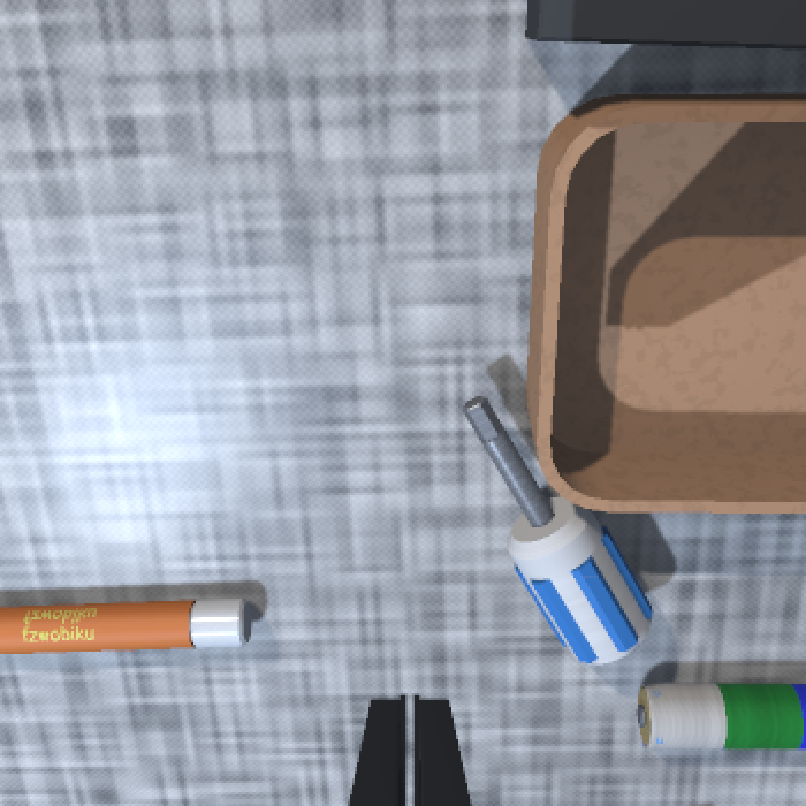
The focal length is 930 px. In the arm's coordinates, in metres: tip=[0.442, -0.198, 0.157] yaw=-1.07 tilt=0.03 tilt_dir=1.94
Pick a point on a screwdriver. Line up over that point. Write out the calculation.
Screwdriver: at (567, 558)
Where the gripper would land: (420, 468)
Offset right in the picture ≈ 0.037 m
Offset up in the picture ≈ -0.011 m
Picture right, in the arm's axes = (cos(yaw), sin(yaw)) = (cos(-1.07), sin(-1.07)) = (0.480, -0.877)
Picture up, in the arm's axes = (-sin(yaw), cos(yaw)) = (0.877, 0.480)
Move = offset right · picture right + offset up · picture up = 0.037 · (0.480, -0.877) + (-0.011) · (0.877, 0.480) = (0.008, -0.038) m
Goal = tip + move = (0.442, -0.198) + (0.008, -0.038) = (0.450, -0.236) m
Distance to move = √(0.008² + (-0.038)²) = 0.039 m
Lined up before moving (within 0.02 m)? 0.039 ≥ 0.02, so no
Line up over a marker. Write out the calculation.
Marker: at (17, 629)
Where the gripper would land: (420, 468)
Offset right in the picture ≈ -0.113 m
Offset up in the picture ≈ -0.045 m
Picture right, in the arm's axes = (cos(yaw), sin(yaw)) = (cos(-1.07), sin(-1.07)) = (0.480, -0.877)
Picture up, in the arm's axes = (-sin(yaw), cos(yaw)) = (0.877, 0.480)
Move = offset right · picture right + offset up · picture up = -0.113 · (0.480, -0.877) + (-0.045) · (0.877, 0.480) = (-0.094, 0.078) m
Goal = tip + move = (0.442, -0.198) + (-0.094, 0.078) = (0.348, -0.120) m
Distance to move = √((-0.094)² + 0.078²) = 0.122 m
Lined up before moving (within 0.02 m)? 0.122 ≥ 0.02, so no
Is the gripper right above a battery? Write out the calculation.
Battery: at (761, 717)
Where the gripper would land: (420, 468)
Offset right in the picture ≈ 0.096 m
Offset up in the picture ≈ -0.068 m
Picture right, in the arm's axes = (cos(yaw), sin(yaw)) = (cos(-1.07), sin(-1.07)) = (0.480, -0.877)
Picture up, in the arm's axes = (-sin(yaw), cos(yaw)) = (0.877, 0.480)
Move = offset right · picture right + offset up · picture up = 0.096 · (0.480, -0.877) + (-0.068) · (0.877, 0.480) = (-0.014, -0.117) m
Goal = tip + move = (0.442, -0.198) + (-0.014, -0.117) = (0.428, -0.315) m
Distance to move = √((-0.014)² + (-0.117)²) = 0.118 m
Lined up (within 0.02 m)? 0.118 ≥ 0.02, so no
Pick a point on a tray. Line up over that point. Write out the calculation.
Tray: at (797, 298)
Where the gripper would land: (420, 468)
Offset right in the picture ≈ 0.091 m
Offset up in the picture ≈ 0.050 m
Picture right, in the arm's axes = (cos(yaw), sin(yaw)) = (cos(-1.07), sin(-1.07)) = (0.480, -0.877)
Picture up, in the arm's axes = (-sin(yaw), cos(yaw)) = (0.877, 0.480)
Move = offset right · picture right + offset up · picture up = 0.091 · (0.480, -0.877) + 0.050 · (0.877, 0.480) = (0.088, -0.056) m
Goal = tip + move = (0.442, -0.198) + (0.088, -0.056) = (0.530, -0.254) m
Distance to move = √(0.088² + (-0.056)²) = 0.104 m
Lined up before moving (within 0.02 m)? 0.104 ≥ 0.02, so no
